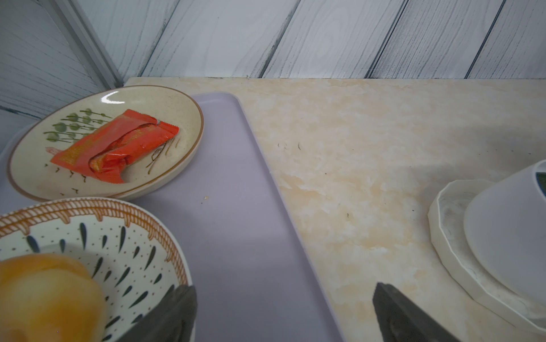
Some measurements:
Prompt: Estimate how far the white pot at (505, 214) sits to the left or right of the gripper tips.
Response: 17.1 centimetres to the right

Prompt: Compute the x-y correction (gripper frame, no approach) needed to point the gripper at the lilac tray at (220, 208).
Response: 5.9 centimetres to the left and 2.2 centimetres down

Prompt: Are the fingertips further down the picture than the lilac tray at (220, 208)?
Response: yes

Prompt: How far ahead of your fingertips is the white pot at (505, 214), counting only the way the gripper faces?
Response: 5.6 centimetres

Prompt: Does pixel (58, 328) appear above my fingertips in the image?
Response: no

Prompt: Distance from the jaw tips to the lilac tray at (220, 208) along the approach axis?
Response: 9.8 centimetres

